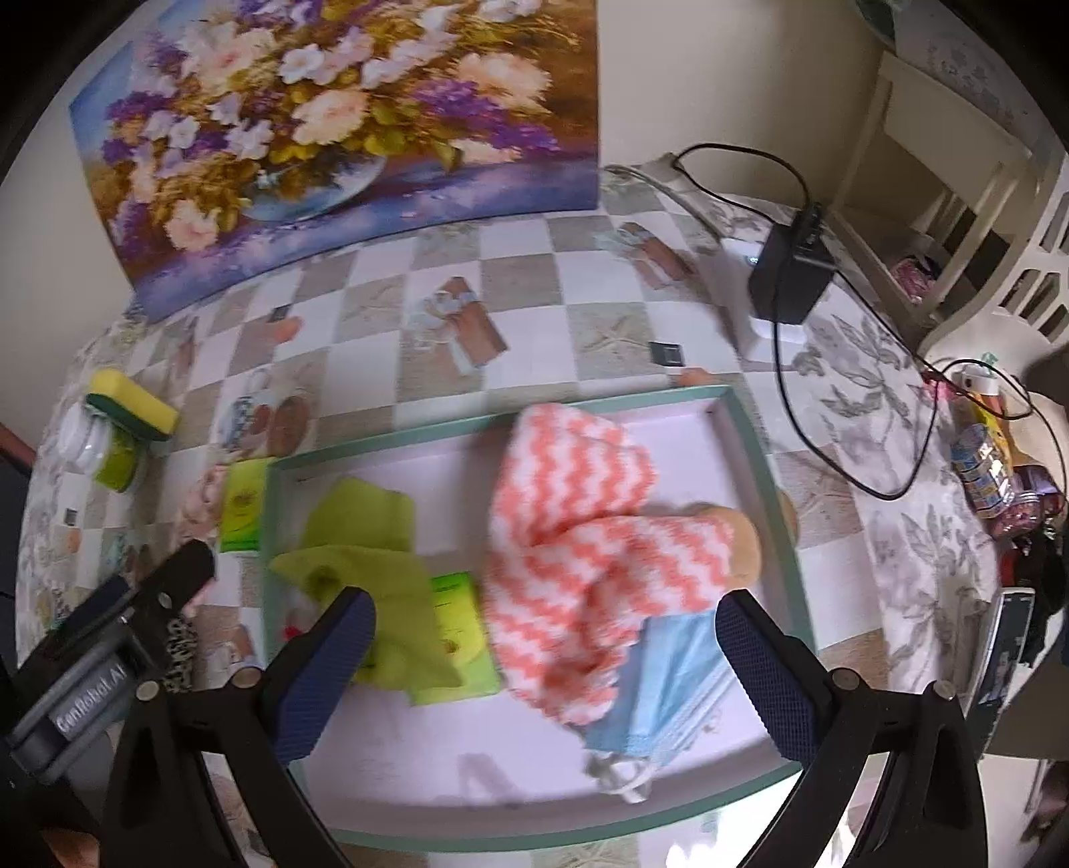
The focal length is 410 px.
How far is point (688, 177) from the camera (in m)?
0.349
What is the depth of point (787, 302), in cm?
22.9
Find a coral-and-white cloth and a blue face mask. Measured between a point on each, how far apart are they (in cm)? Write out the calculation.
Coral-and-white cloth: at (576, 571), depth ~ 18.5 cm
Blue face mask: at (677, 673), depth ~ 17.3 cm
Difference across the image ~ 7.1 cm
Depth difference = 18.5 - 17.3 = 1.2 cm
Straight-line distance = sqrt(difference across the image**2 + depth difference**2) = sqrt(7.1**2 + 1.2**2) = 7.2 cm
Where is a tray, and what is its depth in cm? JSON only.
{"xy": [469, 776], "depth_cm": 17.6}
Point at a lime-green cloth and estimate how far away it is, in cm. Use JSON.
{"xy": [358, 535], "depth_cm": 22.3}
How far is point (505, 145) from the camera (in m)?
0.283
